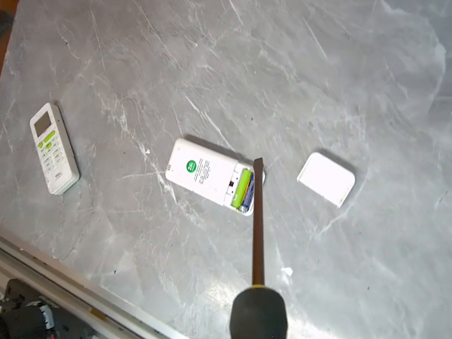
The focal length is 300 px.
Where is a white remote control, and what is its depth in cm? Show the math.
Position in the image: (53, 147)
Opposite edges: (42, 107), (66, 190)
Span in the image = sqrt((66 - 42)**2 + (190 - 107)**2) = 86 px
Real span ~ 14.5 cm
Depth = focal length * real span / span in the image = 300 * 14.5 / 86 = 50.6 cm
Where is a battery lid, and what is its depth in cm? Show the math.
Position in the image: (323, 175)
Opposite edges: (305, 163), (349, 192)
Span in the image = sqrt((349 - 305)**2 + (192 - 163)**2) = 53 px
Real span ~ 5.6 cm
Depth = focal length * real span / span in the image = 300 * 5.6 / 53 = 31.7 cm
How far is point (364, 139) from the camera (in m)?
0.317
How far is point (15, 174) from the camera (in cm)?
53.4
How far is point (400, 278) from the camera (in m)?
0.295
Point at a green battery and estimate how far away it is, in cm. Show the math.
Position in the image: (240, 188)
Opposite edges: (235, 207), (248, 169)
Span in the image = sqrt((248 - 235)**2 + (207 - 169)**2) = 40 px
Real span ~ 4.4 cm
Depth = focal length * real span / span in the image = 300 * 4.4 / 40 = 33.0 cm
